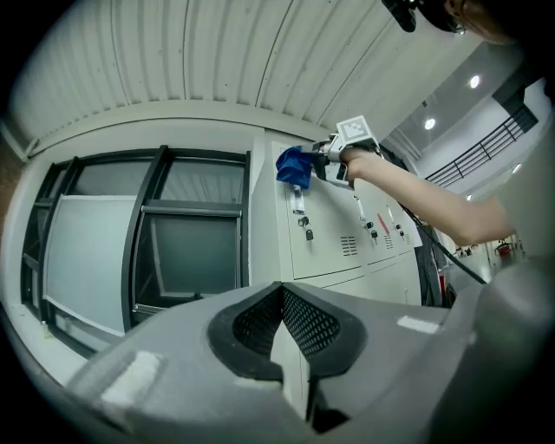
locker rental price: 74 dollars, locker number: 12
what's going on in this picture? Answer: someone's arm reaches out with a handheld device and a piece of fabric against some metal lockers, next to a window, with gripper jaws in the foreground.
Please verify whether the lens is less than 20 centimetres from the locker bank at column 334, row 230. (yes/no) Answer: no
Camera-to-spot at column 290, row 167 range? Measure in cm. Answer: 32
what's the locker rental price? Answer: 74 dollars
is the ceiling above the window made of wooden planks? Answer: no, it's pale ribbed panels
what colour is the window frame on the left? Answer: the window frame is black.
